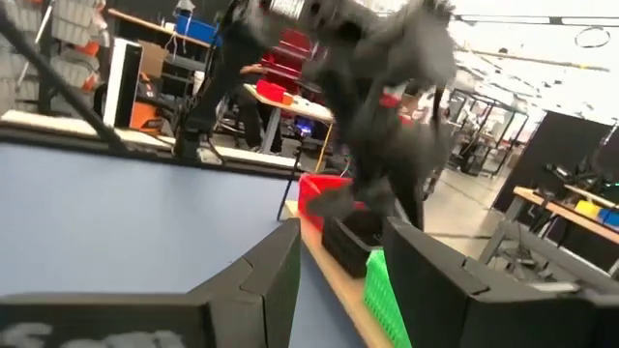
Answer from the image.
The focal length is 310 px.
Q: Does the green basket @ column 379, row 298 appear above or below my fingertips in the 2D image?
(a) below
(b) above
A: a
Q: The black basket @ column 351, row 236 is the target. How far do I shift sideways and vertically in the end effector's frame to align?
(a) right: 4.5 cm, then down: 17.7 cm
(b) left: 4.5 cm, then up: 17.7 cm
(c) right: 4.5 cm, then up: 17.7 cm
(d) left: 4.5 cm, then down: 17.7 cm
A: a
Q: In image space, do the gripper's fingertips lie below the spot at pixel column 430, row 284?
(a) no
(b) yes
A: a
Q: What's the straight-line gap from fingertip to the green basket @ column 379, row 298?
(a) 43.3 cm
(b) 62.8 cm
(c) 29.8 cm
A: c
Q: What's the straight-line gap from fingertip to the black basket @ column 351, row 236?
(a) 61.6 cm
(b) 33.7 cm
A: b
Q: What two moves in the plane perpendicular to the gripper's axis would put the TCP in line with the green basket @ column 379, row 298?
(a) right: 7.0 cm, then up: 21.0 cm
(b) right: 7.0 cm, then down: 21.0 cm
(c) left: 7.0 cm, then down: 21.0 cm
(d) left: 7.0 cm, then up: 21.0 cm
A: b
